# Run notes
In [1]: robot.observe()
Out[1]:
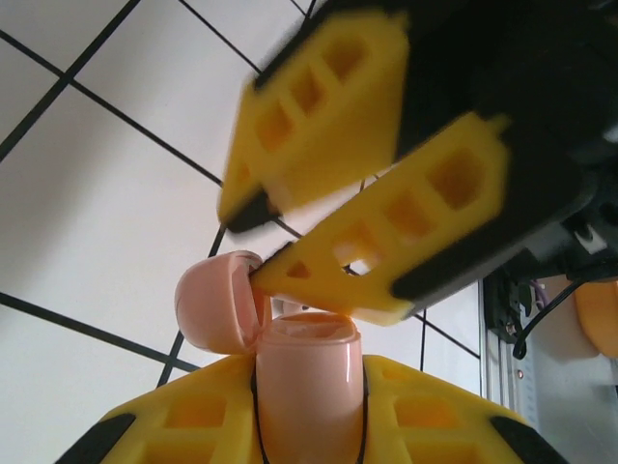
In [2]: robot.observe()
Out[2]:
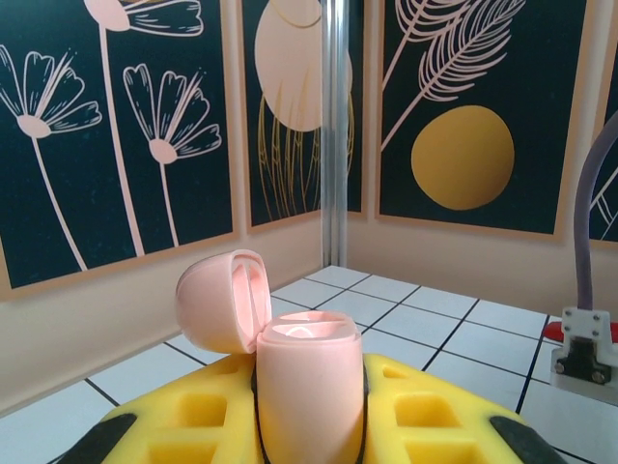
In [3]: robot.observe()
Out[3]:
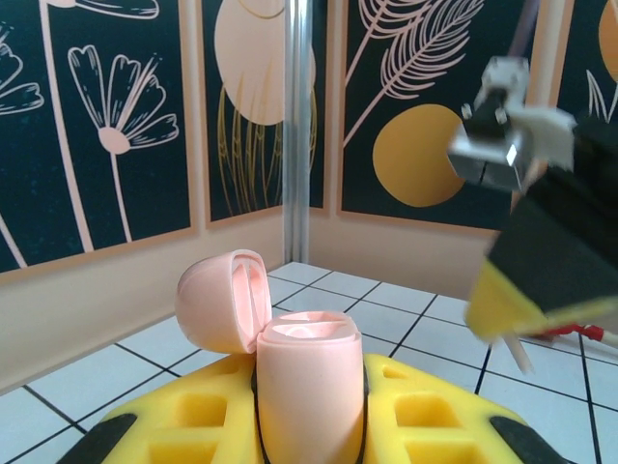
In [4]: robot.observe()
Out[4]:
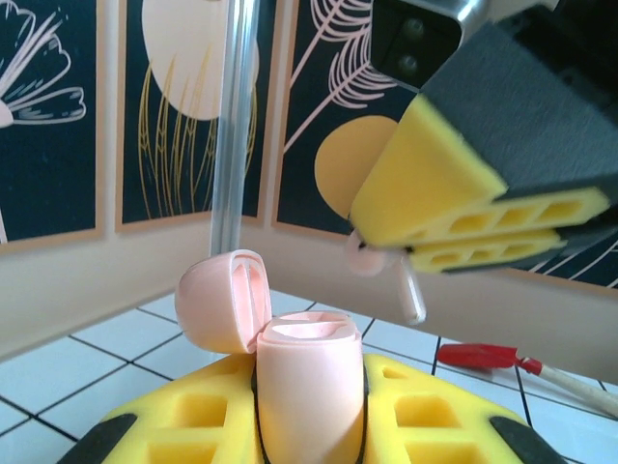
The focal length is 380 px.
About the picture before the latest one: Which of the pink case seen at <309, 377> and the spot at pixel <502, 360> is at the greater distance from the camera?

the spot at pixel <502, 360>

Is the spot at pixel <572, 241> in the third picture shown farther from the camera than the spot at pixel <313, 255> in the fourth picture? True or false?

false

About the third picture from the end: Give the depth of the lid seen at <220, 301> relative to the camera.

~7.6 cm

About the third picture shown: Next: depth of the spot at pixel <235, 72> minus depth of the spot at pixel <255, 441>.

~58.0 cm

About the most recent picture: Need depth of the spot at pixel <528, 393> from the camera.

~44.3 cm

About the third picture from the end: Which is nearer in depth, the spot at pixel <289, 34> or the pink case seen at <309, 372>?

the pink case seen at <309, 372>

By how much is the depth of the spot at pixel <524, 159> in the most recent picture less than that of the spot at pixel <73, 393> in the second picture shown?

31.5 cm

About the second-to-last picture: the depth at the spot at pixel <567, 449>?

~32.6 cm

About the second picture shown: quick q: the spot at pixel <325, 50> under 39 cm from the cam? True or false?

false

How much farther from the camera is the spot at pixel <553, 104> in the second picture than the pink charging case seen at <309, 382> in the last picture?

50.9 cm

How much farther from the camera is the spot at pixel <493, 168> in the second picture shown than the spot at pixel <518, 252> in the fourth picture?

51.1 cm

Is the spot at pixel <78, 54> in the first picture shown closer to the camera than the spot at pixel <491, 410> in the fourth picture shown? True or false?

false

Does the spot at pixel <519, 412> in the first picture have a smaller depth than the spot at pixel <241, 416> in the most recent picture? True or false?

false

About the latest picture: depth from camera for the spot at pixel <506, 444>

~5.6 cm

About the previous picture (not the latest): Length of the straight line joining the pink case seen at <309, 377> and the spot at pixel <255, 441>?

~1.3 cm

